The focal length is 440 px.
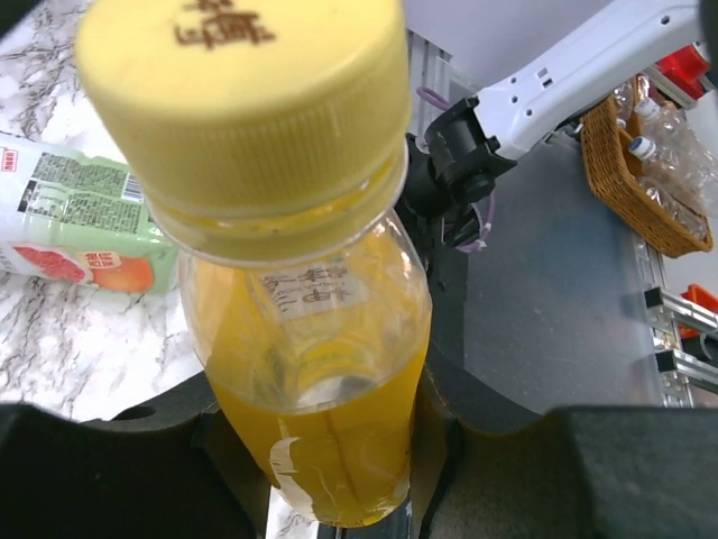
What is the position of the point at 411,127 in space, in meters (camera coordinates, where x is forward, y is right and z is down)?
(0.603, 0.066, -0.202)

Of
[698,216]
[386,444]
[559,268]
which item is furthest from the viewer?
[698,216]

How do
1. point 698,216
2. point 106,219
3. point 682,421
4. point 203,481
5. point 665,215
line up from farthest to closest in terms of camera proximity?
point 698,216 → point 665,215 → point 106,219 → point 203,481 → point 682,421

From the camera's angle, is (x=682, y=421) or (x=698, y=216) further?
(x=698, y=216)

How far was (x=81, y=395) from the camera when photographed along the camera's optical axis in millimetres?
316

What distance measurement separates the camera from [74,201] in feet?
0.949

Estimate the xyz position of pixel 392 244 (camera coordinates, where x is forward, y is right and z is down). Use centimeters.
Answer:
(7.4, 0.5, -0.5)

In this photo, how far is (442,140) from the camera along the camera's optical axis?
438mm

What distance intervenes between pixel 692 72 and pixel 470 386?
150.1 centimetres

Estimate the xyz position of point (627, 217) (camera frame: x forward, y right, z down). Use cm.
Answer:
(77.3, 47.0, -10.2)

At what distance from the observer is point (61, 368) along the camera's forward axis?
1.037 feet

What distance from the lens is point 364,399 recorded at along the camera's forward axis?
0.080 m

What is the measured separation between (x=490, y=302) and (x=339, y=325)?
0.509m

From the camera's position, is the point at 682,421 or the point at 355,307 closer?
the point at 682,421

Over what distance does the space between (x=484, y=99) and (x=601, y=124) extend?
19.20 inches

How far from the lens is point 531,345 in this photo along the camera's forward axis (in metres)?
0.561

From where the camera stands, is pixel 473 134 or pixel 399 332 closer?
pixel 399 332

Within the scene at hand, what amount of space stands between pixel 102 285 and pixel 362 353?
12.54 inches

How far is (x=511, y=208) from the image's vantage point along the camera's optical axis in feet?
2.113

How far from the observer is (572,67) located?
1.168 ft

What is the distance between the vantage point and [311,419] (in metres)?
0.079

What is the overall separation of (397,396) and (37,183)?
30.5 centimetres

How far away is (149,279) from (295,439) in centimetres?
28.5
